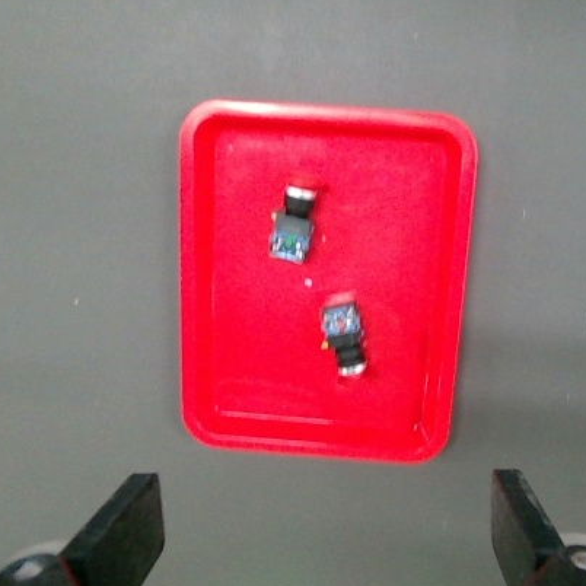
end-effector offset to the red tray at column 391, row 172 (metres) = right: 0.035; up: 0.143; forward: 0.375
